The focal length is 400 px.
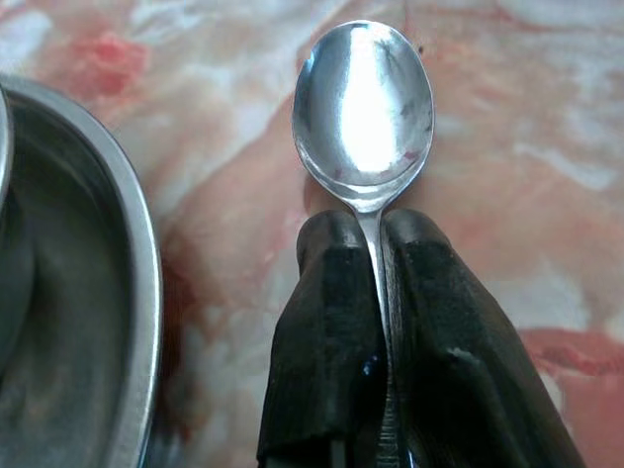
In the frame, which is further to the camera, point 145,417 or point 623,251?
point 623,251

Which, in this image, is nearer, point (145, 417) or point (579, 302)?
point (145, 417)

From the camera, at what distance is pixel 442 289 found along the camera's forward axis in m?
0.064

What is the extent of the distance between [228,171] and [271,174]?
15 mm

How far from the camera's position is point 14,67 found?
0.593ft

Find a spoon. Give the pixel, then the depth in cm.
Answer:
[363, 106], 12.2 cm

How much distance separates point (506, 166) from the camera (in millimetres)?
133

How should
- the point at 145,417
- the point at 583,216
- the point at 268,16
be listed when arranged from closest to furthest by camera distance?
1. the point at 145,417
2. the point at 583,216
3. the point at 268,16

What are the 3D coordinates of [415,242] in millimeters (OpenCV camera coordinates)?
(20, 2, 77)

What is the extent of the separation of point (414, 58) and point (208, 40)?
3.98 inches

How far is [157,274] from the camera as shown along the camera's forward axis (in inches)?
3.33

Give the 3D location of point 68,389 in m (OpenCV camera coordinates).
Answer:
(-0.063, 0.040, 0.103)

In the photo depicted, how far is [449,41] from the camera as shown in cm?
16.7

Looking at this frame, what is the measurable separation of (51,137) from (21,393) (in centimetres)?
7.0

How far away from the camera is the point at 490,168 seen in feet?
0.434

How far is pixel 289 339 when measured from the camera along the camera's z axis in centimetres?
6.3

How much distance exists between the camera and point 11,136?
82 millimetres

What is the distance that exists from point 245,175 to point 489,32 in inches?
4.81
